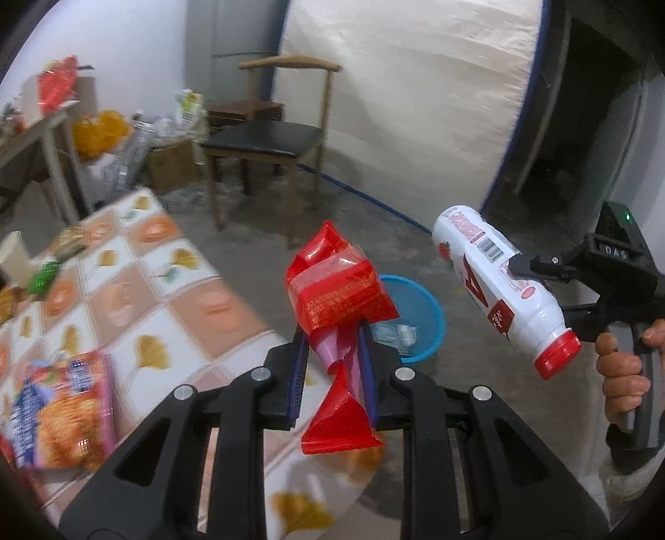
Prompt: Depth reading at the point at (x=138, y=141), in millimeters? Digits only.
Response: 913

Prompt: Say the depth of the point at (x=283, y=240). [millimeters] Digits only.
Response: 1050

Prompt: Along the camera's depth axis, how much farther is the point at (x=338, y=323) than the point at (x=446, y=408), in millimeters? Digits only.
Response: 40

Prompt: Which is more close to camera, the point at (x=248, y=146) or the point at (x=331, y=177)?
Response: point at (x=248, y=146)

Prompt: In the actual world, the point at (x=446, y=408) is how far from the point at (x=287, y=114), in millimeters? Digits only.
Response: 1735

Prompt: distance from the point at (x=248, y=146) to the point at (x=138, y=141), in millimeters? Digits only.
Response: 795

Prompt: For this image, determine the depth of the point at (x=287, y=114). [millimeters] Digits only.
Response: 1429

